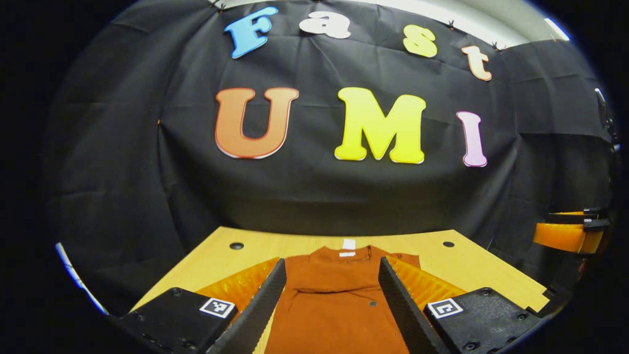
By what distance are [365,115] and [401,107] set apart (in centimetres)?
15.1

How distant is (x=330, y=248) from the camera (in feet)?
1.995

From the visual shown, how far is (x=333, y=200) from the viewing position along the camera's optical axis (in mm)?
719

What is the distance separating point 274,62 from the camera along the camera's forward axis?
643 mm

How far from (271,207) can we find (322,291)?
43.1 cm

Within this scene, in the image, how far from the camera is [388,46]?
0.605 metres

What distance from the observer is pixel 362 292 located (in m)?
0.378

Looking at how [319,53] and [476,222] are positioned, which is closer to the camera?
[319,53]

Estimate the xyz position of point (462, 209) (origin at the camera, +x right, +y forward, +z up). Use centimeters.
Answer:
(69.0, 71.9, -17.6)

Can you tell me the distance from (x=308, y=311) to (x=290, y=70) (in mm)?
850

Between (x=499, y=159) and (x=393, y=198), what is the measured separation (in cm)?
63.0

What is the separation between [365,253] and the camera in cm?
57.8

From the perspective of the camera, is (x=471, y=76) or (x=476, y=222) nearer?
(x=471, y=76)

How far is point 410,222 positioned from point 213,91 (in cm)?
103.5

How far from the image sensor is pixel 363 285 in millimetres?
401

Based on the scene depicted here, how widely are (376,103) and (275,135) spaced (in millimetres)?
388

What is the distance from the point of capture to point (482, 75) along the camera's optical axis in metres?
0.572

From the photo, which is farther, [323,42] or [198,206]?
[198,206]

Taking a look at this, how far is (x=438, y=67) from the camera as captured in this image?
605 millimetres

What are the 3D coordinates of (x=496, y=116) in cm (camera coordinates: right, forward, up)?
(87.7, 60.0, 34.6)

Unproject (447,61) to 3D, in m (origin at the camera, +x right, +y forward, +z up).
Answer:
(0.585, 0.594, 0.614)
